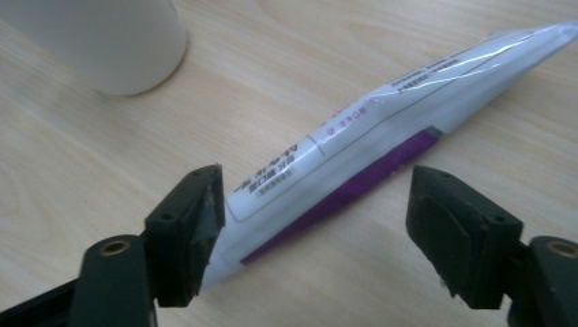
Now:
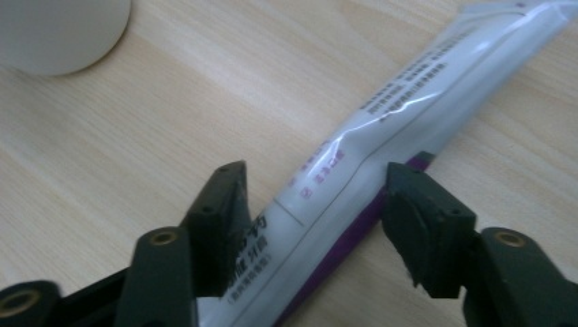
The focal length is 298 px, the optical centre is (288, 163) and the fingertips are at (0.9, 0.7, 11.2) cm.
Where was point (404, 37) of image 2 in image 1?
[402, 44]
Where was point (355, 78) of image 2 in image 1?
[365, 77]
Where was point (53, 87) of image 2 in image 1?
[127, 105]
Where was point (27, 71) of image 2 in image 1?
[106, 92]
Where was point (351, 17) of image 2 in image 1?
[357, 33]
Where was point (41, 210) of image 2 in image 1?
[118, 197]
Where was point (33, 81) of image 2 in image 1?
[111, 101]
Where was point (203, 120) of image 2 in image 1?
[247, 118]
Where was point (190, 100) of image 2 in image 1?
[235, 104]
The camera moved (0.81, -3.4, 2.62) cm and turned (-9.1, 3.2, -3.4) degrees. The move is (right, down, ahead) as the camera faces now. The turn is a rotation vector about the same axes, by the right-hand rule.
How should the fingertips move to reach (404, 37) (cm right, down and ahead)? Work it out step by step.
In image 1: (402, 44)
Lens distortion: small
Corrected for the turn = (402, 44) rotated by (9.1, -3.2, 3.4) degrees = (400, -5)
Parallax in y = -5 - 37 = -42 px
Pixels from centre = -5 - 163 = -168 px
Depth = (focal length * move down - pixels from centre * move ahead) / parallax = (298 * (-3.4) - (-168) * 2.62) / (-42) = (-1013.2 - (-440.16)) / (-42) = -573.04 / (-42) = 13.6 cm
Right of the camera = (x - centre x) * depth / focal length = (404 - 288) * 13.6 / 298 = 5.3 cm
Down from the camera = (y - centre y) * depth / focal length = (37 - 163) * 13.6 / 298 = -5.8 cm
Offset = (right, down, depth) - fingertips = (5.3, -5.8, 13.6) - (0.9, 0.7, 11.2) = (4.4, -6.5, 2.4) cm
Between the fingers? no
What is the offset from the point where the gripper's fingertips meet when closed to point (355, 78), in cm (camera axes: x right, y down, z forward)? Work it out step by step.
In image 1: (365, 77)
Lens distortion: small
Corrected for the turn = (365, 77) rotated by (9.1, -3.2, 3.4) degrees = (358, 29)
Parallax in y = 29 - 78 = -49 px
Pixels from centre = 29 - 163 = -134 px
Depth = (focal length * move down - pixels from centre * move ahead) / parallax = (298 * (-3.4) - (-134) * 2.62) / (-49) = (-1013.2 - (-351.08)) / (-49) = -662.12 / (-49) = 13.5 cm
Right of the camera = (x - centre x) * depth / focal length = (355 - 288) * 13.5 / 298 = 3.0 cm
Down from the camera = (y - centre y) * depth / focal length = (78 - 163) * 13.5 / 298 = -3.9 cm
Offset = (right, down, depth) - fingertips = (3.0, -3.9, 13.5) - (0.9, 0.7, 11.2) = (2.1, -4.6, 2.3) cm
Between the fingers? no
